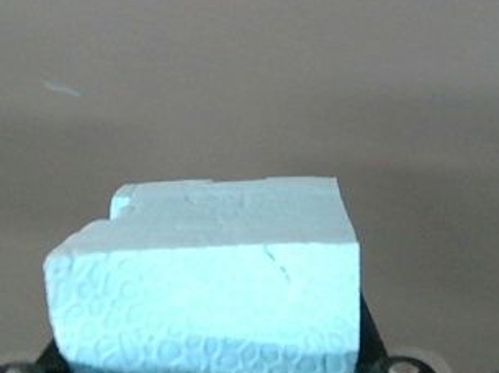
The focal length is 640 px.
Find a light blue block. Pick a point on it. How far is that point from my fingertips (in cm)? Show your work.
Where the fingertips would meet: at (227, 343), depth ≈ 16.4 cm
Light blue block: at (205, 305), depth ≈ 12.1 cm
Forward = object depth − fingertip depth = 12.1 − 16.4 = -4.3 cm
Right of the fingertips ≈ -0.1 cm
Down from the fingertips ≈ -2.4 cm
Distance = √(forward² + right² + down²) = √((-4.3)² + (-0.1)² + (-2.4)²) = 4.9 cm
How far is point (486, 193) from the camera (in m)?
0.343
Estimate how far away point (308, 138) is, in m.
0.341
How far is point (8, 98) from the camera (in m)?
0.345
